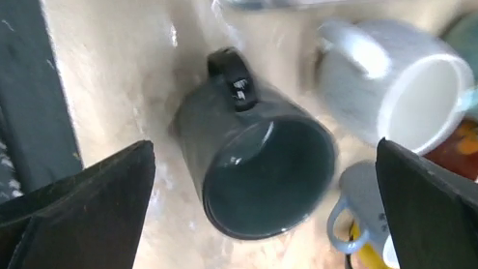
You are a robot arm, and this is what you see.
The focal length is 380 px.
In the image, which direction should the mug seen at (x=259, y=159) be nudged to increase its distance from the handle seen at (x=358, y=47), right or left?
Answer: left
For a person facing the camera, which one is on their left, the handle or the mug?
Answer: the handle
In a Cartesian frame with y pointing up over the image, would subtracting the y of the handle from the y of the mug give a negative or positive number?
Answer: negative
